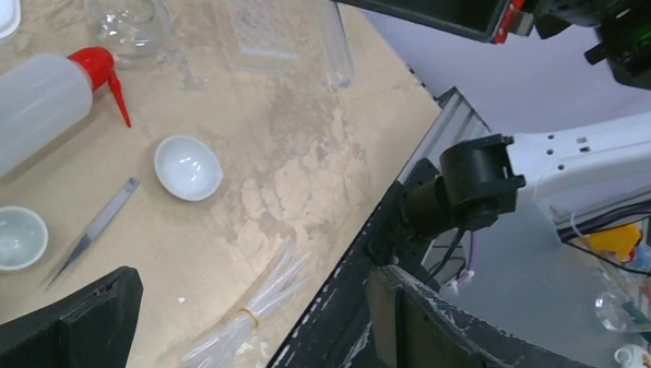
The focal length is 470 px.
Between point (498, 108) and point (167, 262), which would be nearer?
point (167, 262)

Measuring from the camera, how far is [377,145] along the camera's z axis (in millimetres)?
634

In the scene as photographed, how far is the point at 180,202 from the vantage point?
1.398 feet

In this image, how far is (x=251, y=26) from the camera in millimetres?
551

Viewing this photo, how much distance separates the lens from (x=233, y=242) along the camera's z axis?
1.454ft

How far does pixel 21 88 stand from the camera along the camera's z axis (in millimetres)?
327

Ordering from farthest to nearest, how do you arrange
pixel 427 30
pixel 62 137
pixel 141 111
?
pixel 427 30 → pixel 141 111 → pixel 62 137

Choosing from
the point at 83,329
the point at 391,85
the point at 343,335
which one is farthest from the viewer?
the point at 391,85

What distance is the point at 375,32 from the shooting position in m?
0.75

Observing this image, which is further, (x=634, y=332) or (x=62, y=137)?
(x=634, y=332)

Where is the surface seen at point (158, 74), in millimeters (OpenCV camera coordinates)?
(-170, -111, 467)

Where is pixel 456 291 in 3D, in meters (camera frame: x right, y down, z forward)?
(0.161, 0.134, 0.596)

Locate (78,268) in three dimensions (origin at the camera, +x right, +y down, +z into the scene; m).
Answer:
(-0.194, 0.066, 0.349)

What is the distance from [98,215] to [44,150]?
70 mm

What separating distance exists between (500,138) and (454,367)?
44.7 centimetres

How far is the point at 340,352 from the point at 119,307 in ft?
1.22

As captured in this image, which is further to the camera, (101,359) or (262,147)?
(262,147)

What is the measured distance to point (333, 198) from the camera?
0.55m

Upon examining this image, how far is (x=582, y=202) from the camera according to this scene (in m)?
0.80

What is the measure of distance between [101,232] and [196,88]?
19.0cm

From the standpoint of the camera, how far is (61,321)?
90mm

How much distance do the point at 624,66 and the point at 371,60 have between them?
44.3 cm

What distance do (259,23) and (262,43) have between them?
1.37 inches
